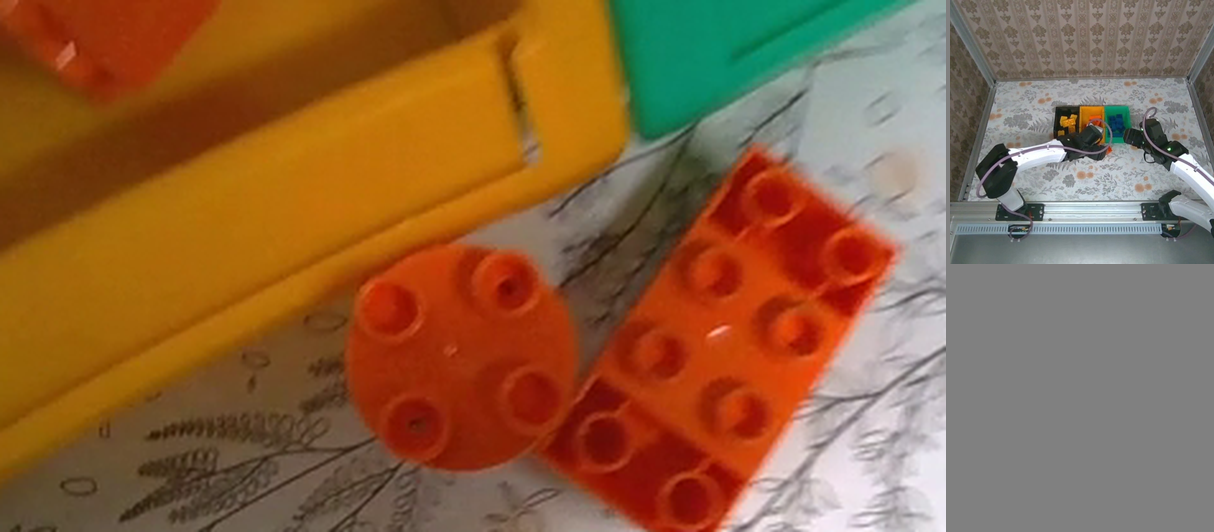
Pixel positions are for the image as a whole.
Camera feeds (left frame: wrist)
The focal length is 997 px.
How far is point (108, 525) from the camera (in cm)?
16.2
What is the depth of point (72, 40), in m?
0.127
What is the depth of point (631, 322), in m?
0.159
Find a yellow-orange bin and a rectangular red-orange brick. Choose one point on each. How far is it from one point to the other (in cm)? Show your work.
Yellow-orange bin: pixel (261, 217), depth ≈ 13.2 cm
Rectangular red-orange brick: pixel (722, 348), depth ≈ 16.0 cm
Gap across the image ≈ 6.7 cm
Depth gap = 16.0 - 13.2 = 2.8 cm
Straight-line distance = √(gap across the image² + depth gap²) = √(6.7² + 2.8²) = 7.3 cm
